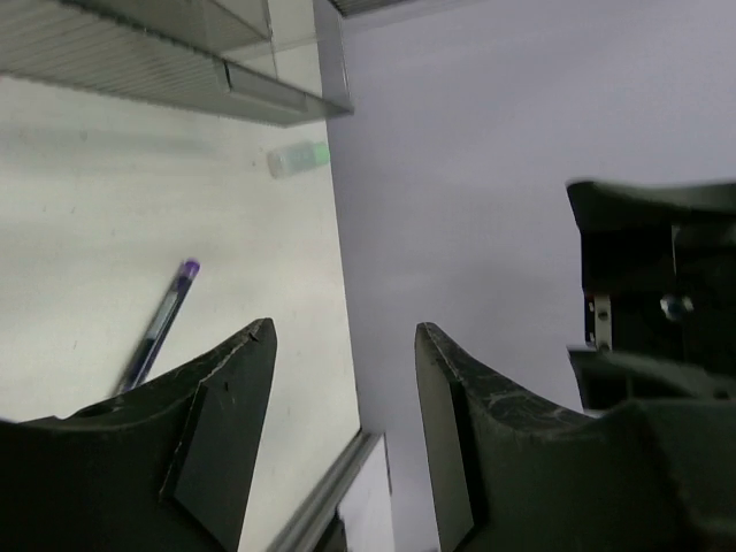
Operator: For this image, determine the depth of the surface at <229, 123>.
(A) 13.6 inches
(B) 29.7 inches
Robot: A
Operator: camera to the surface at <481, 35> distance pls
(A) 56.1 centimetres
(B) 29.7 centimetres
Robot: A
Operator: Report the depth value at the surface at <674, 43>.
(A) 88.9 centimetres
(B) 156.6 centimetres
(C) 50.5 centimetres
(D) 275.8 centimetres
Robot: C
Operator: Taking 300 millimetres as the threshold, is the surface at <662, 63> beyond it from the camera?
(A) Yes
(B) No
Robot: A
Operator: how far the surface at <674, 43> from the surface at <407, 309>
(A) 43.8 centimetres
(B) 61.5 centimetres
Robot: A
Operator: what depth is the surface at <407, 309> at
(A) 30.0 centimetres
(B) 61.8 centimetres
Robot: B
